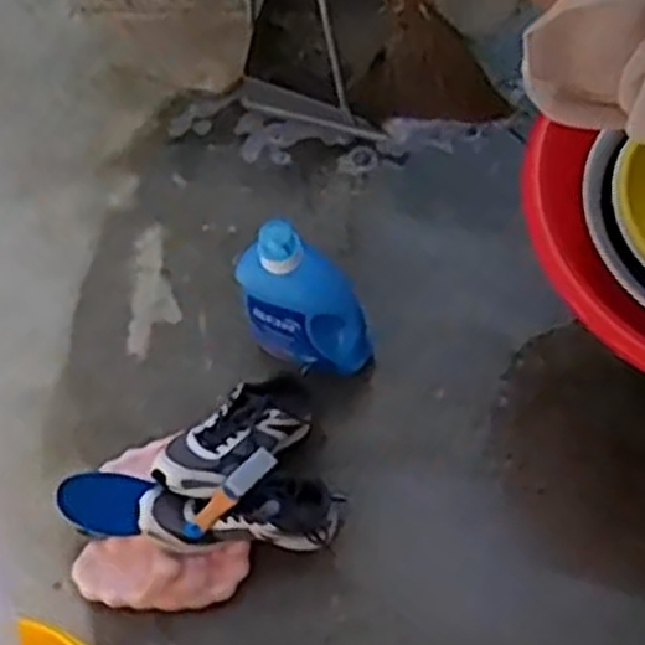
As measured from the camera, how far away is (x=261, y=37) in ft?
6.164

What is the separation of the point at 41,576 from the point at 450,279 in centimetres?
92.5

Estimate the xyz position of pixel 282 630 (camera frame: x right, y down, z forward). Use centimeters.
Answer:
(-5.6, 43.9, 140.0)

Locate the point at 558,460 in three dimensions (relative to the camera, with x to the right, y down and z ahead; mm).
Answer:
(368, 216, 1495)

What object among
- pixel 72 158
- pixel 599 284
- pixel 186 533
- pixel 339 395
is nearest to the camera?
pixel 599 284

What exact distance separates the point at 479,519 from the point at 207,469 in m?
0.415

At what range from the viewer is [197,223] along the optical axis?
1796mm

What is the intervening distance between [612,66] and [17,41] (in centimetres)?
195.2

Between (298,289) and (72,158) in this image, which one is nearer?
(298,289)

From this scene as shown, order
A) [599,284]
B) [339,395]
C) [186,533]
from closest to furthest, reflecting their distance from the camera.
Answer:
[599,284]
[186,533]
[339,395]

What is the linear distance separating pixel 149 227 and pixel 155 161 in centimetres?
15.1

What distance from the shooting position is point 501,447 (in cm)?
151.8

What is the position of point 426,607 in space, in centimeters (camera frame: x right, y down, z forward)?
(14.9, 41.0, 139.6)

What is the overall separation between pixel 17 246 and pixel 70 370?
32.4 cm

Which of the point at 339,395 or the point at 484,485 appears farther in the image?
the point at 339,395

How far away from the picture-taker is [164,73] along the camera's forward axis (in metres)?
2.007

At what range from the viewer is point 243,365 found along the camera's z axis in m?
1.615

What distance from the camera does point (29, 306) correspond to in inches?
69.89

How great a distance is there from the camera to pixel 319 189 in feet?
6.178

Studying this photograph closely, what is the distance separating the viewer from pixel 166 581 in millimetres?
1397

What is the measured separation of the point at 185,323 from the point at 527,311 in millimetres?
576

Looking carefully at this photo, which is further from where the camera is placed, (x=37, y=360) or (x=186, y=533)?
(x=37, y=360)

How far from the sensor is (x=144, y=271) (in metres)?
1.744
